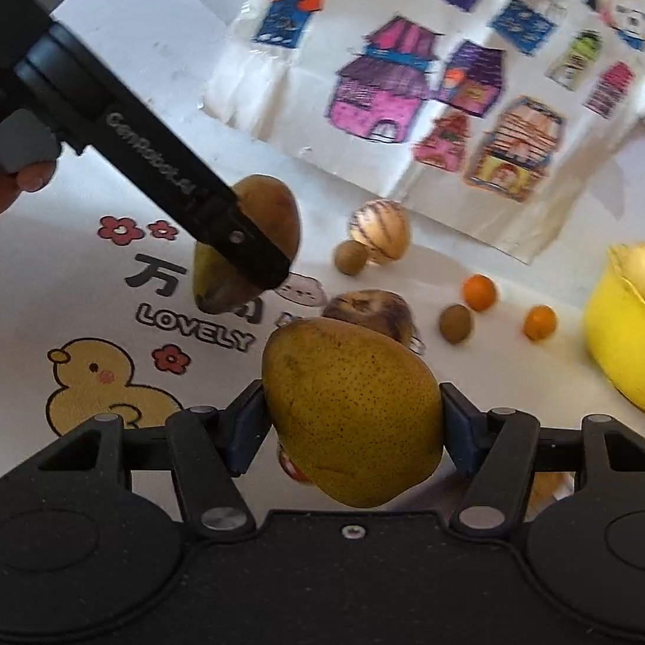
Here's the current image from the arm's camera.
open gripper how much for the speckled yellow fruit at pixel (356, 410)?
5 cm
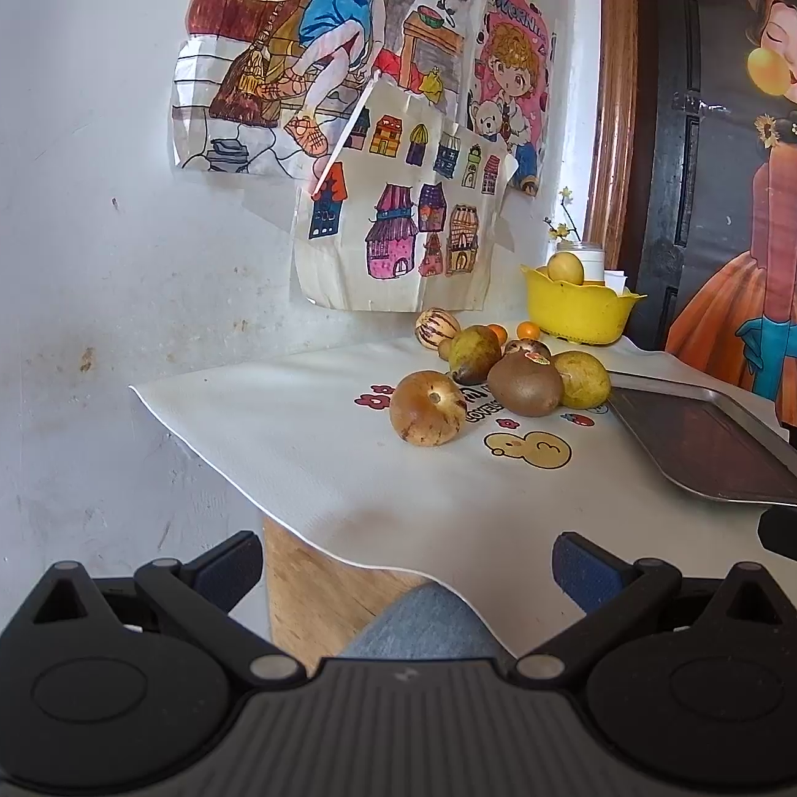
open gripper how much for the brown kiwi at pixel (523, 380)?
6 cm
